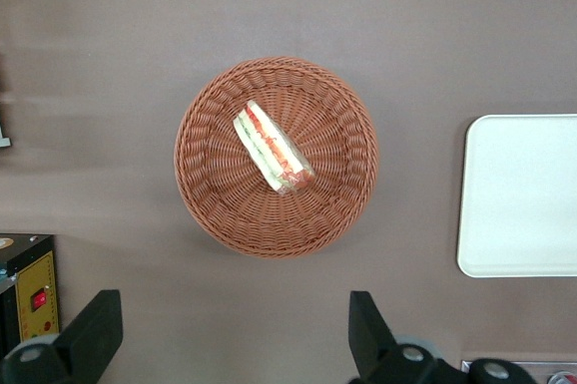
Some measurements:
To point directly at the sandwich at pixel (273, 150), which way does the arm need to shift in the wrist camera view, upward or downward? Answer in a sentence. Camera frame says up.
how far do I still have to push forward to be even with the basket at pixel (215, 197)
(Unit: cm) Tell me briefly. 43.9 cm forward.
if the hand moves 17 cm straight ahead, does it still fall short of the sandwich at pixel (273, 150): Yep
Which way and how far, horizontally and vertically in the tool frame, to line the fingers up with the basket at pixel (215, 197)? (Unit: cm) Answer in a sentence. You'd move 6.7 cm left and 6.0 cm down.
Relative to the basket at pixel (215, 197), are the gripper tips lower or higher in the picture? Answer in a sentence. The gripper tips are lower in the picture.
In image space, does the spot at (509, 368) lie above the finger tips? Nope.
